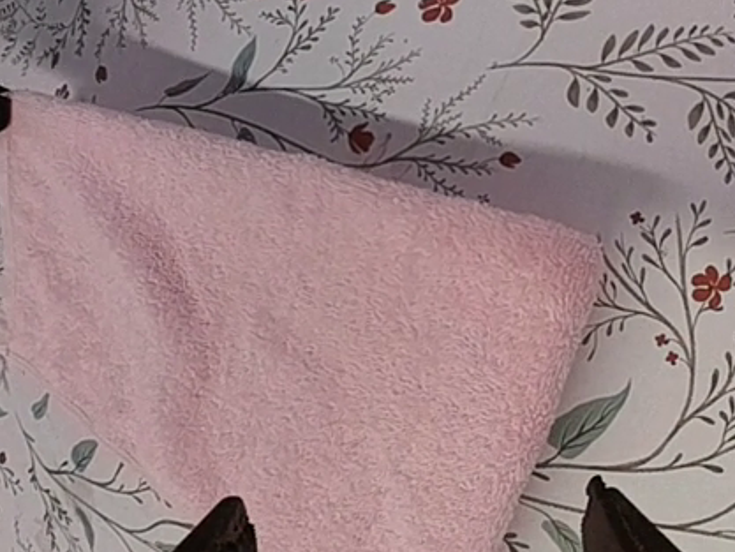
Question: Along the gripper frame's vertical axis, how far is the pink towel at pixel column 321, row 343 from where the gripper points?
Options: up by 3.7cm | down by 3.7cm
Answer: down by 3.7cm

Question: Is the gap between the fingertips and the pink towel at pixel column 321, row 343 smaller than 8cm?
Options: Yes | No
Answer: No

